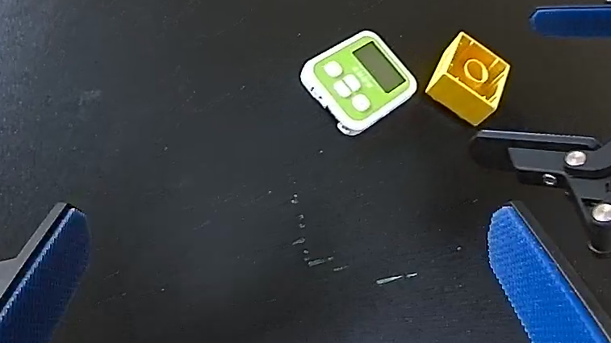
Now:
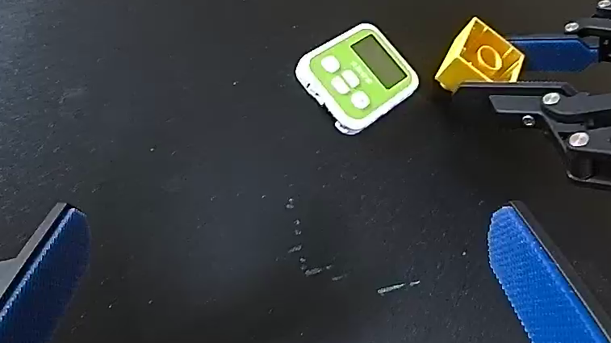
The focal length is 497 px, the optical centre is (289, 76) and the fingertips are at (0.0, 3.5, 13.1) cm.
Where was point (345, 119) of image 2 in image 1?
[346, 120]
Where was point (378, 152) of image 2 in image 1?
[377, 153]
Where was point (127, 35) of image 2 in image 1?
[140, 42]
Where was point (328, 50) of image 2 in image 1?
[331, 56]
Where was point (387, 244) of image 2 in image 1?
[385, 238]
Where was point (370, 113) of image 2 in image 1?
[370, 115]
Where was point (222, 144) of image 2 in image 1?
[230, 144]
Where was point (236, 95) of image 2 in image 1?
[242, 99]
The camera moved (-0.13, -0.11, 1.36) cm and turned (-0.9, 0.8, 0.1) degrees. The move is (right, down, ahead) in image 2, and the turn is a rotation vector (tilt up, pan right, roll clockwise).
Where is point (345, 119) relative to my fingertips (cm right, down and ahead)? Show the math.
Match in image 1: (346, 120)
Lens distortion: small
Without the rotation = (346, 120) rotated by (0.9, -0.8, -0.1) degrees = (339, 112)
Shift in y = 112 - 119 = -7 px, too small to triangulate
Depth by eye: about 19.9 cm
Right of the camera = (x - centre x) * depth / focal length = (345 - 289) * 19.9 / 497 = 2.2 cm
Down from the camera = (y - centre y) * depth / focal length = (119 - 76) * 19.9 / 497 = 1.7 cm
Offset = (right, down, depth) - fingertips = (2.2, 1.7, 19.9) - (0.0, 3.5, 13.1) = (2.2, -1.8, 6.8) cm
Between the fingers? no
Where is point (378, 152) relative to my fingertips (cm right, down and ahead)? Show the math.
Match in image 1: (377, 153)
Lens distortion: small
Without the rotation = (377, 153) rotated by (0.9, -0.8, -0.1) degrees = (370, 145)
Shift in x = 370 - 378 = -8 px, too small to triangulate
Depth by eye: about 20.3 cm
Right of the camera = (x - centre x) * depth / focal length = (378 - 289) * 20.3 / 497 = 3.6 cm
Down from the camera = (y - centre y) * depth / focal length = (152 - 76) * 20.3 / 497 = 3.1 cm
Offset = (right, down, depth) - fingertips = (3.6, 3.1, 20.3) - (0.0, 3.5, 13.1) = (3.6, -0.4, 7.2) cm
Between the fingers? no
